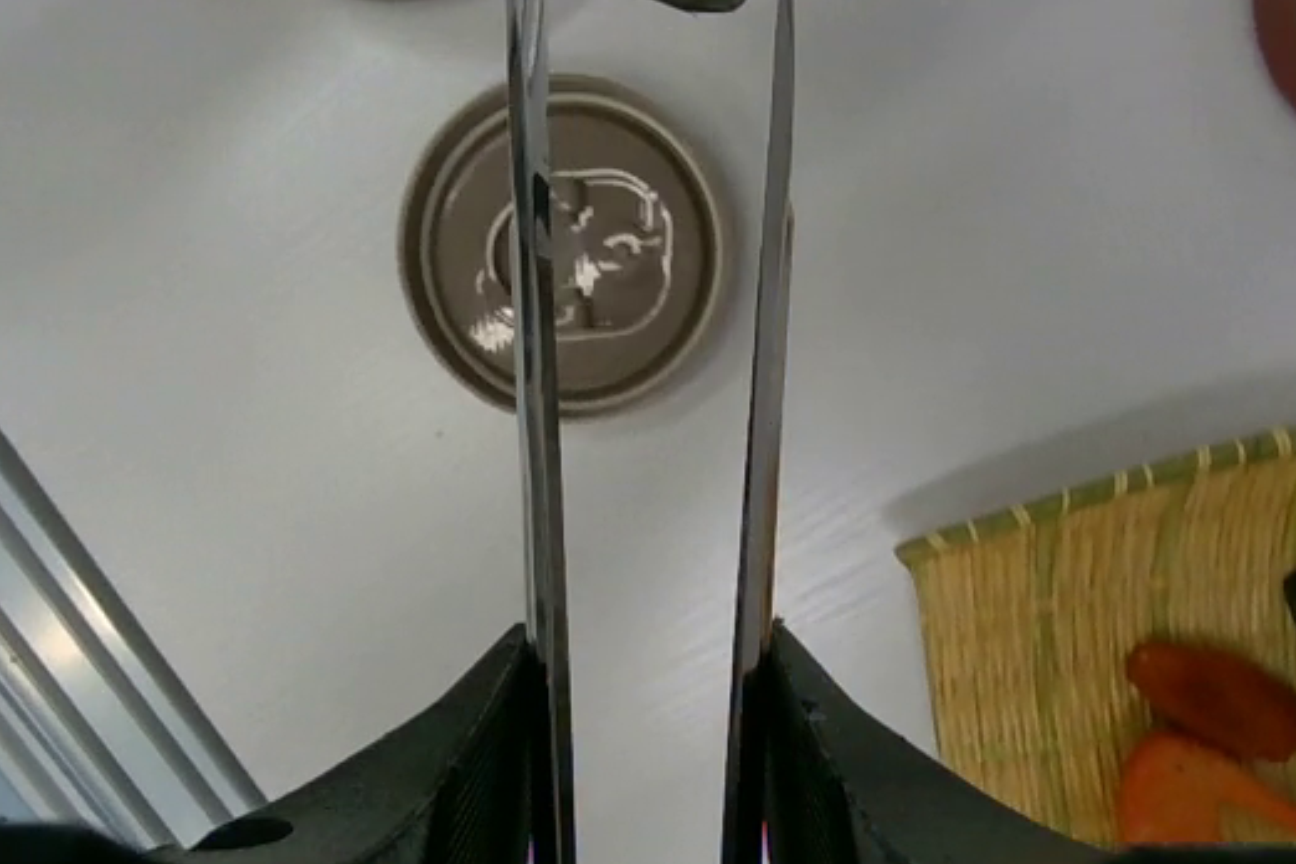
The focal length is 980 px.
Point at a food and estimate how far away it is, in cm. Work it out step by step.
Position in the image: (1215, 696)
Edges: (1199, 735), (1238, 657)
Size in the image = sqrt((1238 - 1199)**2 + (735 - 657)**2) = 87 px
Real size ~ 3.1 cm
Distance = focal length * real size / size in the image = 980 * 3.1 / 87 = 34.9 cm
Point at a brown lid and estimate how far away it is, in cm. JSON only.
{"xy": [636, 212], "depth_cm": 33.9}
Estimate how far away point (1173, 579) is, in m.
0.344
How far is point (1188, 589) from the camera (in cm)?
34.6
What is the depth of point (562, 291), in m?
0.348
